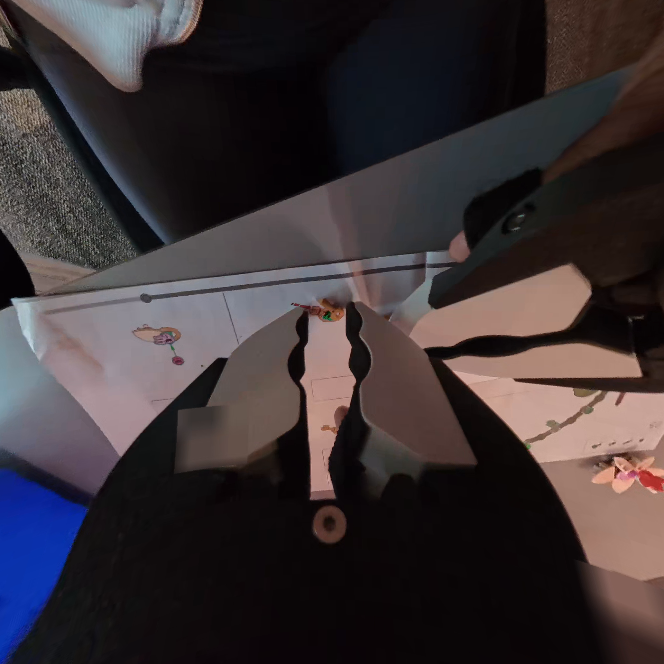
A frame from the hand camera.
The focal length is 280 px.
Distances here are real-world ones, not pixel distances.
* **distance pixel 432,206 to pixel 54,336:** 192mm
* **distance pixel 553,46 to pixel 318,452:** 1007mm
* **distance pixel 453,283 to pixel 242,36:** 199mm
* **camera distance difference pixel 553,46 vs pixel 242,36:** 476mm
